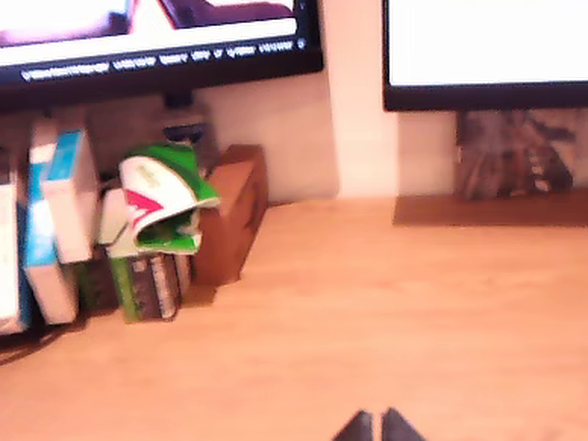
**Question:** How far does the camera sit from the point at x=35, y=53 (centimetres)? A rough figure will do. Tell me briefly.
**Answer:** It's about 46 cm away.

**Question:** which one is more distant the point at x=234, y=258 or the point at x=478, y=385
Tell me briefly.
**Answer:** The more distant is the point at x=234, y=258.

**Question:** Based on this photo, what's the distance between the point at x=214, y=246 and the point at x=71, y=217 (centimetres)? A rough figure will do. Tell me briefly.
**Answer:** Somewhere around 10 cm.

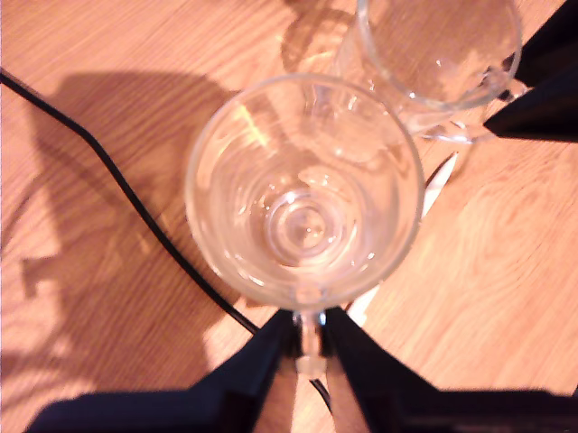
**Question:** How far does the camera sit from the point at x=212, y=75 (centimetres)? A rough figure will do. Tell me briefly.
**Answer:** It's about 24 cm away.

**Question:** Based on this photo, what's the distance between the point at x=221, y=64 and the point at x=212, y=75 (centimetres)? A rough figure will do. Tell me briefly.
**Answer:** Somewhere around 1 cm.

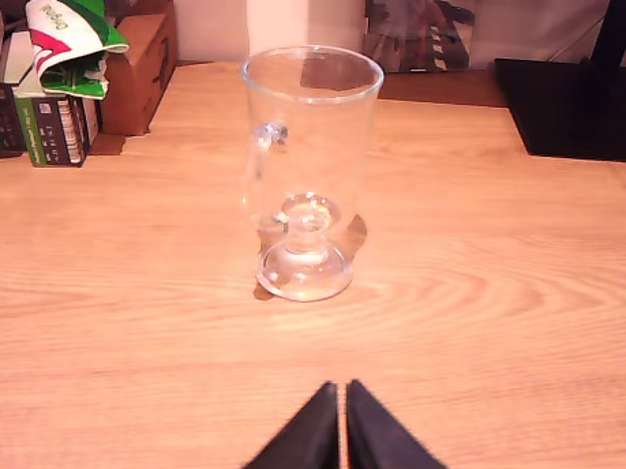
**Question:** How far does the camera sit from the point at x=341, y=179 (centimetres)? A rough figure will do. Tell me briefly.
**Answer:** It's about 28 cm away.

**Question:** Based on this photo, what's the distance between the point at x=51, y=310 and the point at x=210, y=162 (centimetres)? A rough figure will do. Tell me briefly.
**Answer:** Somewhere around 17 cm.

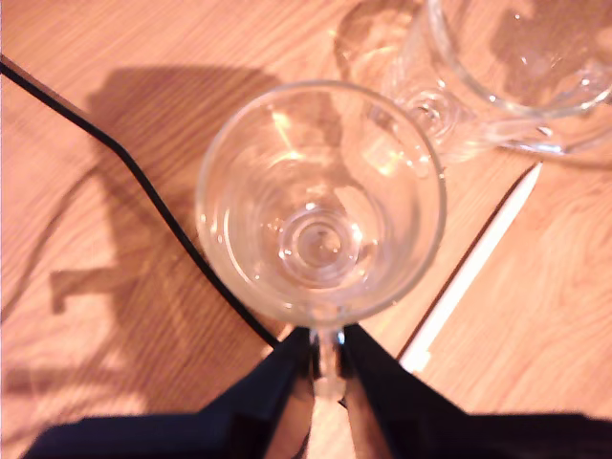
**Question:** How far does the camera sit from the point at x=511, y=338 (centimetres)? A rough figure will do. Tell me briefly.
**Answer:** It's about 23 cm away.

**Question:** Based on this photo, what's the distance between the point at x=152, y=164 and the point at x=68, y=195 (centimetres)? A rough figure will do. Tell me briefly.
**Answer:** Somewhere around 4 cm.

